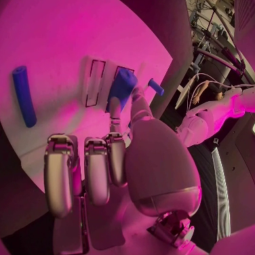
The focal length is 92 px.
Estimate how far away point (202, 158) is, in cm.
152.1
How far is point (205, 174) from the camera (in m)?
1.282
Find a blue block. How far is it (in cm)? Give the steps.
Location: (121, 87)
Endpoints: (112, 85), (131, 92)
Apparent size = sqrt((131 - 112)^2 + (92 - 85)^2) = 20 px
Real size ≈ 2.9 cm
Depth = focal length * real size / apparent size = 92 * 2.9 / 20 = 13.3 cm
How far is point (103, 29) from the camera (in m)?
0.084
